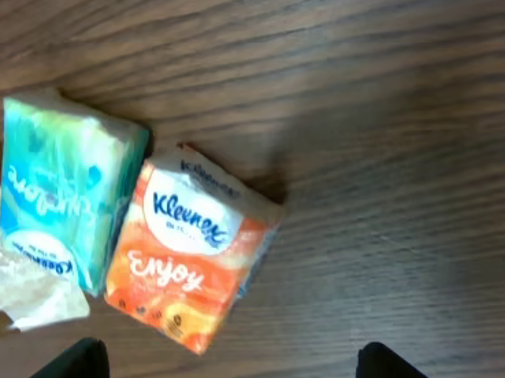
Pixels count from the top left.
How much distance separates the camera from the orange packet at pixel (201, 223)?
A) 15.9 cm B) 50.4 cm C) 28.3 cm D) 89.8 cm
A) 15.9 cm
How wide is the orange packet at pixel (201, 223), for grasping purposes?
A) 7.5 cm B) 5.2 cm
B) 5.2 cm
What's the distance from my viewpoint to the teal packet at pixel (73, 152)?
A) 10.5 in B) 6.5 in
B) 6.5 in
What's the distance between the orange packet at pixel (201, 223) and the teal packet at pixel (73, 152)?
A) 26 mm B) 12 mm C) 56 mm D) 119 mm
C) 56 mm
